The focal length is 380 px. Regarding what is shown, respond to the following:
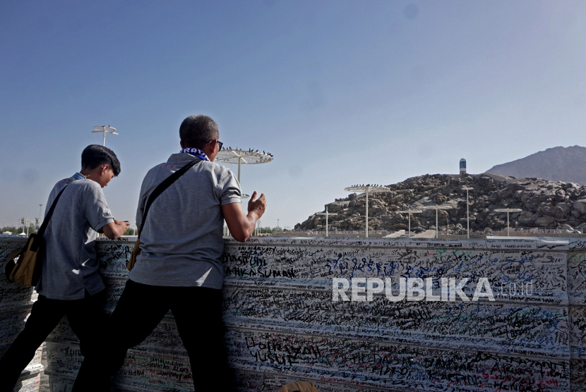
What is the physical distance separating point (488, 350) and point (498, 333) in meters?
0.10

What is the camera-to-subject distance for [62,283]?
2385 millimetres

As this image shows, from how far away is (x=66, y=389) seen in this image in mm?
2789

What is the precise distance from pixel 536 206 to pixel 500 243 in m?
67.5

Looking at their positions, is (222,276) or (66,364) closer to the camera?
(222,276)

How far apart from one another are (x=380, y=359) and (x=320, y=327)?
0.37 metres

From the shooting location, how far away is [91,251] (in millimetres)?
2578

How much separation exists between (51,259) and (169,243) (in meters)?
1.03

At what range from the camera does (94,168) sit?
2652mm

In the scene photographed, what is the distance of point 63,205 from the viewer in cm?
243

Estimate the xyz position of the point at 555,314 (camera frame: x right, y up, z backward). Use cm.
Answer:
(130, -59, -187)

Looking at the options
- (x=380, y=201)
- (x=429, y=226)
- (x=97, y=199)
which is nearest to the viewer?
(x=97, y=199)

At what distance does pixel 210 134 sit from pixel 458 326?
1732 mm

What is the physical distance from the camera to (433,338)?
6.62 ft

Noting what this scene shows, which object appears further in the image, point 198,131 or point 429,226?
point 429,226

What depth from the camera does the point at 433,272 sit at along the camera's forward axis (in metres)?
2.03

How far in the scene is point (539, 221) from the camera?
54000 mm

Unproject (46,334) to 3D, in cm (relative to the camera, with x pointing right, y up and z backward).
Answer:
(-158, -89, -243)

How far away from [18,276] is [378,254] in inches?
89.4

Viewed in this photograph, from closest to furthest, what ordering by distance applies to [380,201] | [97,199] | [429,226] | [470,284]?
[470,284] → [97,199] → [429,226] → [380,201]

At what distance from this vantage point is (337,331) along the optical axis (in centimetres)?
215

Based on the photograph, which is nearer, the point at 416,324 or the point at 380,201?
the point at 416,324

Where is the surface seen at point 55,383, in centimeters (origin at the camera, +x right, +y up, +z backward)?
(-177, -141, -283)
